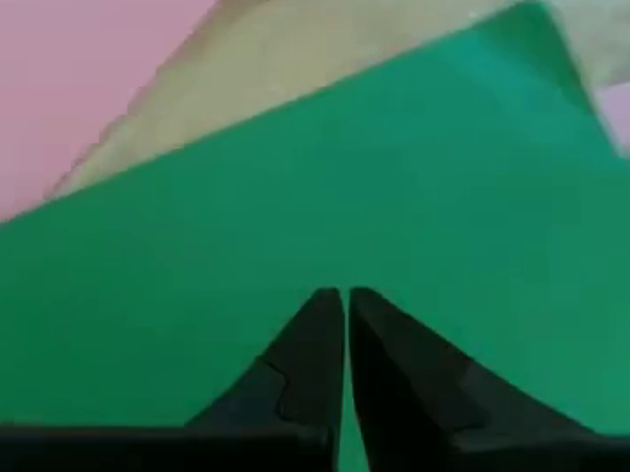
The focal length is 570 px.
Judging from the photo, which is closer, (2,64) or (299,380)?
(299,380)

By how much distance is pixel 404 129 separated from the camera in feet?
0.578

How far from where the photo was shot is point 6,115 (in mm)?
138

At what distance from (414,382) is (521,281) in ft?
0.414

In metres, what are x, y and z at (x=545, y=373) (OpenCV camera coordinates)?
(0.070, 0.042, 0.181)

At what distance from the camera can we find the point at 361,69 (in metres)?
0.174

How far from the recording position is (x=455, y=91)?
0.604ft

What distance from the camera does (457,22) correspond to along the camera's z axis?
0.618 feet

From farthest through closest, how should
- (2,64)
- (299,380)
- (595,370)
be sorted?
(595,370) > (2,64) > (299,380)

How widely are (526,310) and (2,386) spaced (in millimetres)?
148

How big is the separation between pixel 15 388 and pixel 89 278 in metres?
0.031

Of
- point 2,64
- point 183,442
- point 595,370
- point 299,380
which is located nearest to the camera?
point 183,442

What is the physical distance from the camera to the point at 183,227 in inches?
5.92

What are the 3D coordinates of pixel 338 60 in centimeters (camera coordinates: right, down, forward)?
(0.7, -5.3, 17.2)

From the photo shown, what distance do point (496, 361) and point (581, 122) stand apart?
8.7cm

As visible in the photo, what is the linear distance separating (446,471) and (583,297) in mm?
152

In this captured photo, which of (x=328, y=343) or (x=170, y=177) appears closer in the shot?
(x=328, y=343)

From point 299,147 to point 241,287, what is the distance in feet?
0.142

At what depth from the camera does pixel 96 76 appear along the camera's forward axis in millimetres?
147

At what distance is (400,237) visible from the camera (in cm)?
17.1

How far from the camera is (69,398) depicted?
0.447 feet

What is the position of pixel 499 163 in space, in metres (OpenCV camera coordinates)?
(0.058, -0.023, 0.186)

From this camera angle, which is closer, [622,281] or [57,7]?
[57,7]
